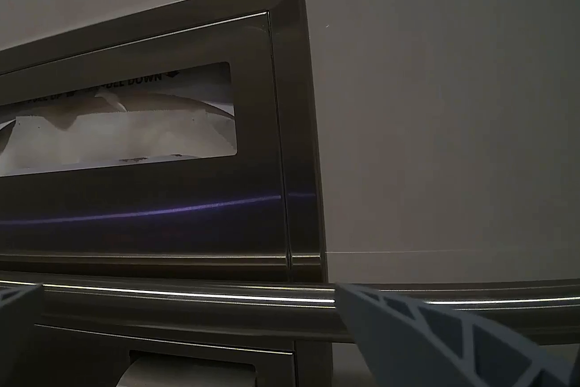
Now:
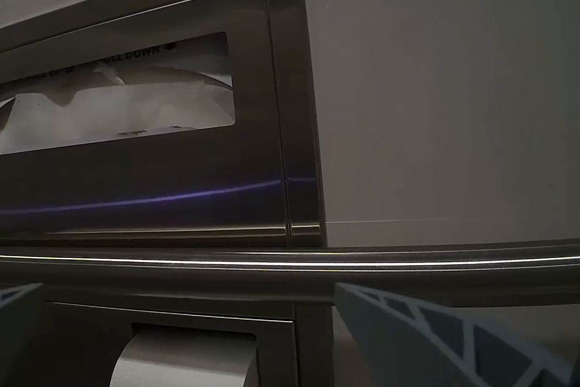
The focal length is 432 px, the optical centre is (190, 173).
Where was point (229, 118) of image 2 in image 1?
[230, 147]
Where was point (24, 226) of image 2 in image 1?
[22, 249]
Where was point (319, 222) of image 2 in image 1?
[320, 252]
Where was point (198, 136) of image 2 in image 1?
[199, 164]
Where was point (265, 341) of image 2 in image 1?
[264, 372]
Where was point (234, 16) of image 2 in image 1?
[237, 46]
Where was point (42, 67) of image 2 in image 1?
[43, 90]
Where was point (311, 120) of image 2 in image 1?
[313, 152]
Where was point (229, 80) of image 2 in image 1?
[230, 109]
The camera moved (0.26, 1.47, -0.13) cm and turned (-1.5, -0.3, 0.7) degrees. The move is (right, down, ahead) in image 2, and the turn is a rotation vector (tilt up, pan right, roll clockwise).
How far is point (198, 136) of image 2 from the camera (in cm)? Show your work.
In image 1: (199, 164)
Lens distortion: small
Corrected for the turn = (199, 164) rotated by (1.5, 0.3, -0.7) degrees = (201, 153)
Disparity in y = 153 - 136 = 17 px
Pixels from centre = 153 - 173 = -20 px
Depth = (focal length * move down - pixels from centre * move ahead) / disparity = (432 * 1.47 - (-20) * (-0.13)) / 17 = (635.04 - 2.6) / 17 = 632.44 / 17 = 37.2 cm
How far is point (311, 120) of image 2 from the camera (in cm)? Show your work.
In image 1: (313, 152)
Lens distortion: small
Corrected for the turn = (313, 152) rotated by (1.5, 0.3, -0.7) degrees = (315, 139)
Disparity in y = 139 - 120 = 19 px
Pixels from centre = 139 - 173 = -34 px
Depth = (focal length * move down - pixels from centre * move ahead) / disparity = (432 * 1.47 - (-34) * (-0.13)) / 19 = (635.04 - 4.42) / 19 = 630.62 / 19 = 33.2 cm
